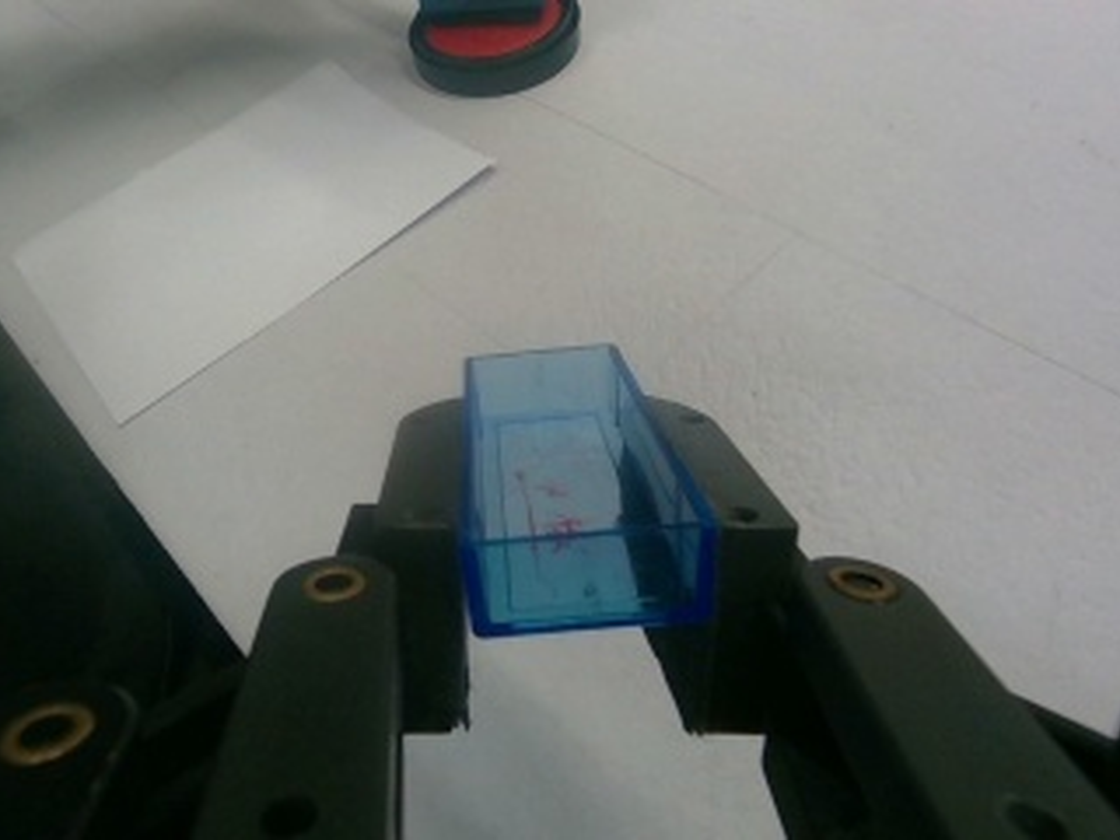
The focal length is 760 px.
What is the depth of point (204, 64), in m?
0.338
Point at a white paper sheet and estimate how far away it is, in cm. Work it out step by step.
Pixel: (190, 257)
Edges: (67, 338), (402, 115)
Apparent size = sqrt((402 - 67)^2 + (338 - 115)^2) = 402 px
Actual size: about 14.7 cm
Distance from the camera = focal length * actual size / apparent size = 760 * 14.7 / 402 = 27.8 cm
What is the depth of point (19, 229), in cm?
29.2
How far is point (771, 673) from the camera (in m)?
0.075
